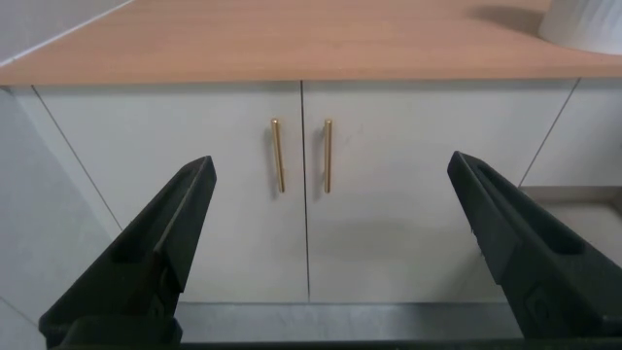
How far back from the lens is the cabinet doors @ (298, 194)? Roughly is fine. It's 58cm away.
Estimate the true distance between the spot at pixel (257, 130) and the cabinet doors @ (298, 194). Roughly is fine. ~15cm
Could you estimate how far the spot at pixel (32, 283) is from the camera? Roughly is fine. Looks like 49cm.
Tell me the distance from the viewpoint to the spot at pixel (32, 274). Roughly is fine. Its depth is about 49cm.
